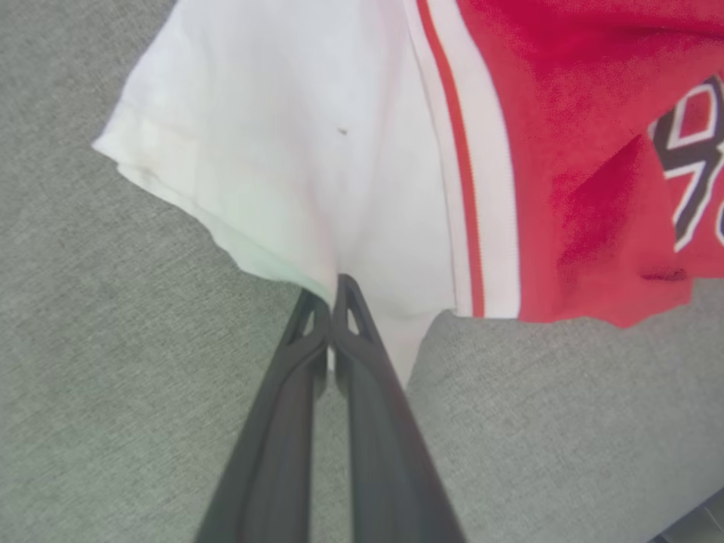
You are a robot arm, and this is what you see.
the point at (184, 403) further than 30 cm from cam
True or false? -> false
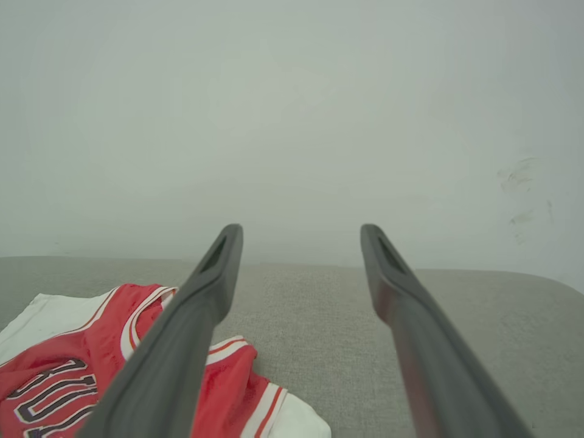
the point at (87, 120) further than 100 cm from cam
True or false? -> false
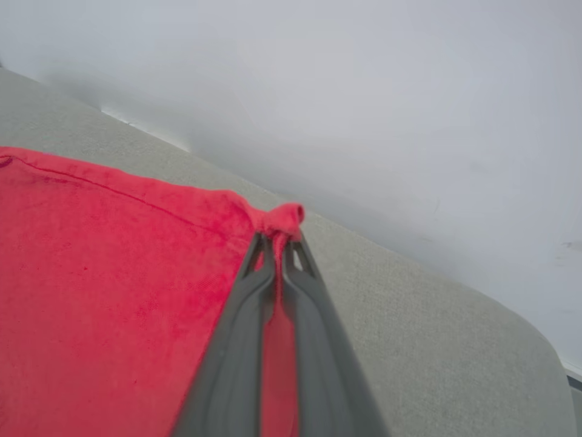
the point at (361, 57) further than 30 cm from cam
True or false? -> true
